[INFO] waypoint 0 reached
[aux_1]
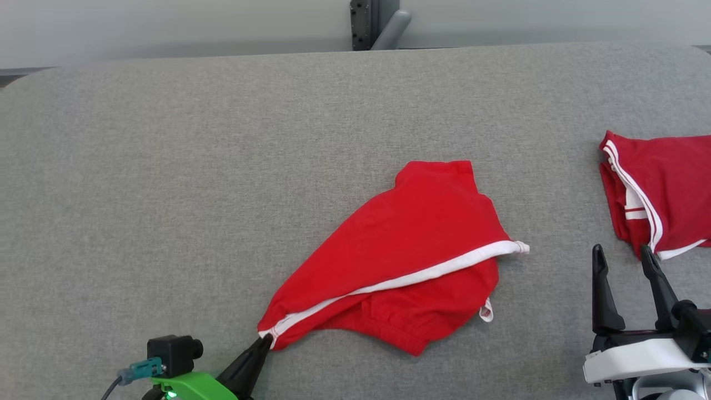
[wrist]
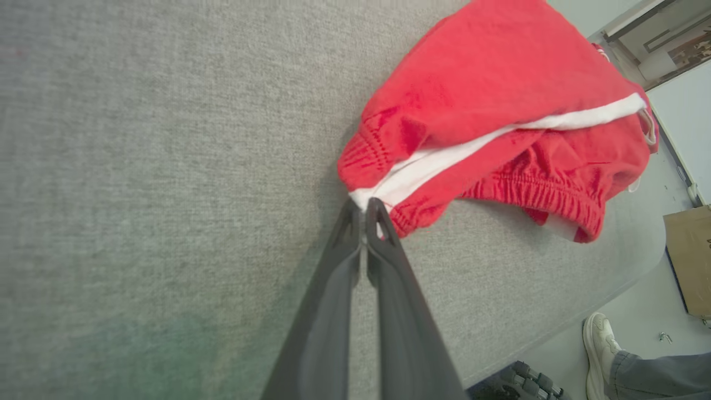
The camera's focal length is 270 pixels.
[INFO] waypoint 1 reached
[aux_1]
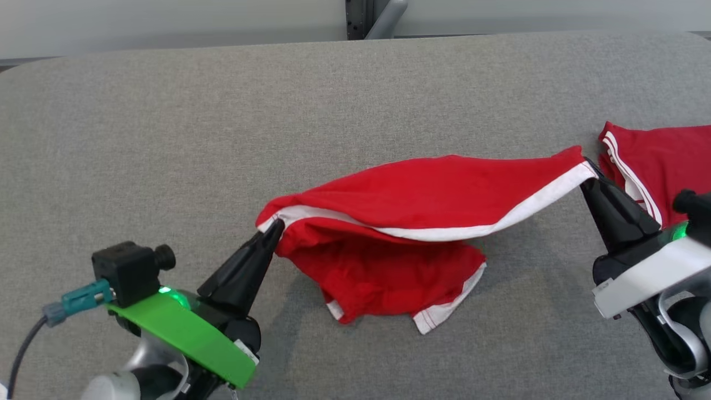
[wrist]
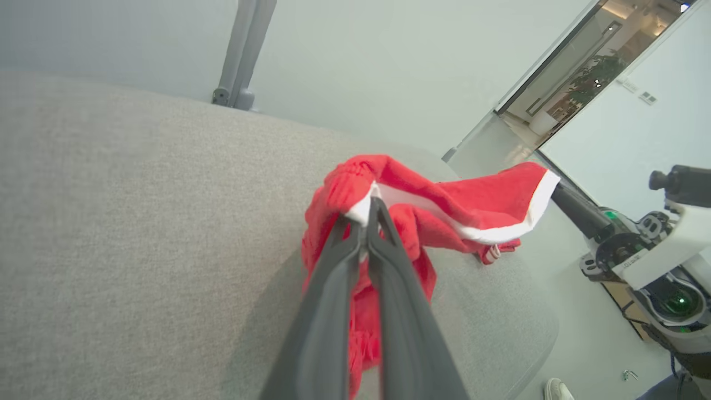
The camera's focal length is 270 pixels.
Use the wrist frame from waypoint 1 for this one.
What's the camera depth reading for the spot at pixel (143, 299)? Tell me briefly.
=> I'd estimate 188 millimetres.
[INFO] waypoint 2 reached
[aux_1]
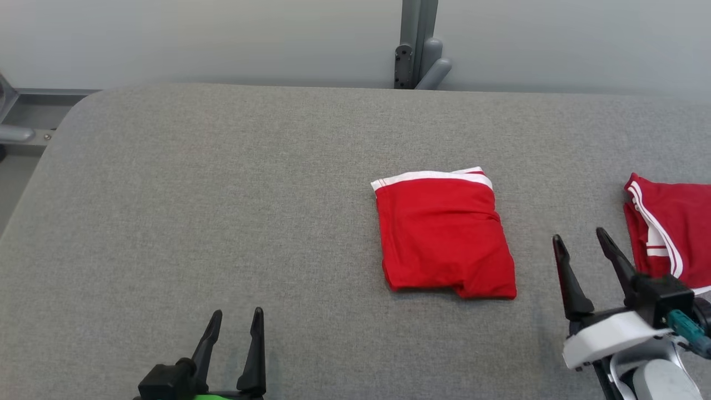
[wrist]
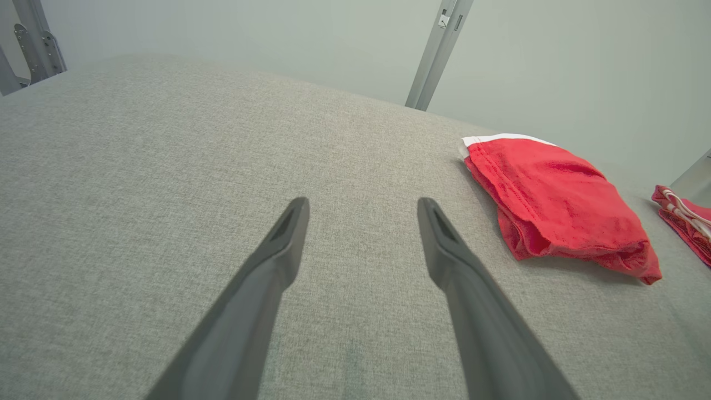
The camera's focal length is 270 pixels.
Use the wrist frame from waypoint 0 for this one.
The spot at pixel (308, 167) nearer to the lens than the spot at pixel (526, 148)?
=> yes
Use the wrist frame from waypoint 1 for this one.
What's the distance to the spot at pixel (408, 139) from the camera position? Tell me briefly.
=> Approximately 1087 millimetres.
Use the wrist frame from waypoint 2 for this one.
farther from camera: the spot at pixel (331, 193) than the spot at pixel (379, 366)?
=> yes
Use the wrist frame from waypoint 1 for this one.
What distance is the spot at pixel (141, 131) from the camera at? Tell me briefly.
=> Maybe 285 millimetres.
